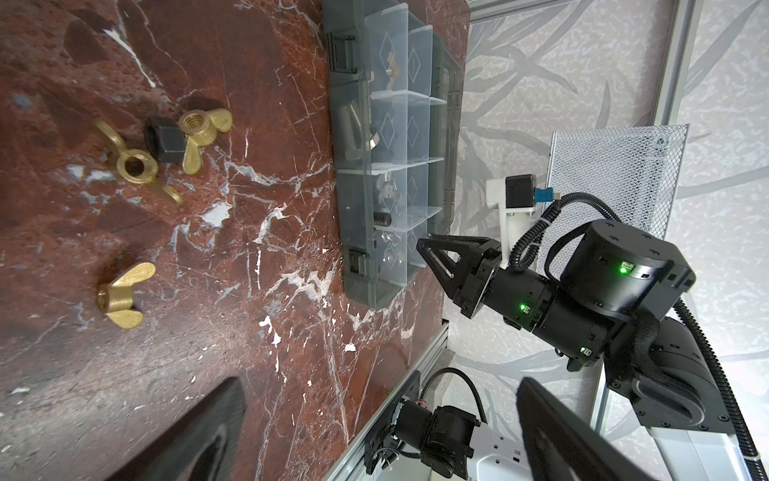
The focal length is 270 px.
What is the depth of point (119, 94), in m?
0.143
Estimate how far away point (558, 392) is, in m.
0.657
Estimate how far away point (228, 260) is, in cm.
20.6
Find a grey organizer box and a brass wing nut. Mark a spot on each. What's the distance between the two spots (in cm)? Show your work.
Grey organizer box: at (399, 97), depth ≈ 29.0 cm
Brass wing nut: at (116, 293), depth ≈ 14.3 cm
Difference in the image plane ≈ 23.3 cm
Depth difference = 29.0 − 14.3 = 14.7 cm
Distance = √(difference in the image plane² + depth difference²) = √(23.3² + 14.7²) = 27.5 cm
